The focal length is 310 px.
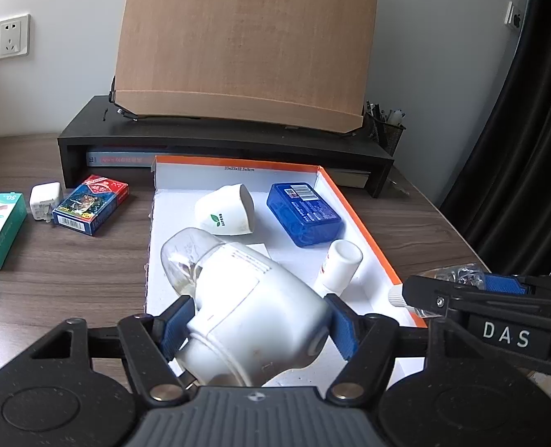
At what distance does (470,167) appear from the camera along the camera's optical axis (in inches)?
29.22

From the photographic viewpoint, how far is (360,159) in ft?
1.48

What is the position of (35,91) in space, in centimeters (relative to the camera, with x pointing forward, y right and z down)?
(41.3, -45.3, -26.0)

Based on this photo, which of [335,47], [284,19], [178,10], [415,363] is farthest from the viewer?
[335,47]

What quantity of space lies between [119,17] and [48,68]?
0.17m

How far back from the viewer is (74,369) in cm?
5.8

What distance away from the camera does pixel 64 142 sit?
30.9 centimetres

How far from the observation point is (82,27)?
0.38 meters

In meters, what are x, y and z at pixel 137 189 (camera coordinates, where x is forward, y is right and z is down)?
(0.380, -0.184, -0.047)

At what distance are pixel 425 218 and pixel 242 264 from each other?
46.1 centimetres

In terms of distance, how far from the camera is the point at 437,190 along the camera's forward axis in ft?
2.83

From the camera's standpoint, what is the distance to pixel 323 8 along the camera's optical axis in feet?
1.28

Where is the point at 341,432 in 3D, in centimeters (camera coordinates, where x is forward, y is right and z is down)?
(4.7, 1.3, 3.9)

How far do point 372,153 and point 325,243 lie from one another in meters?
0.19

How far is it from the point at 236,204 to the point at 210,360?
0.21 meters

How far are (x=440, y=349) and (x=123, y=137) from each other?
0.38 metres

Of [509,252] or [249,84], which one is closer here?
[249,84]

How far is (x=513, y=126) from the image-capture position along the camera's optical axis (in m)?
0.61

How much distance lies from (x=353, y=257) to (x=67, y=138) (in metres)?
0.36

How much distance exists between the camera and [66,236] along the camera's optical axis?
285mm

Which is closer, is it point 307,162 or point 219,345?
point 219,345

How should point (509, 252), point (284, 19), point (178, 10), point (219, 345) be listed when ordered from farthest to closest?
1. point (509, 252)
2. point (284, 19)
3. point (178, 10)
4. point (219, 345)

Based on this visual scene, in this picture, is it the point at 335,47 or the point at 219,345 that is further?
the point at 335,47
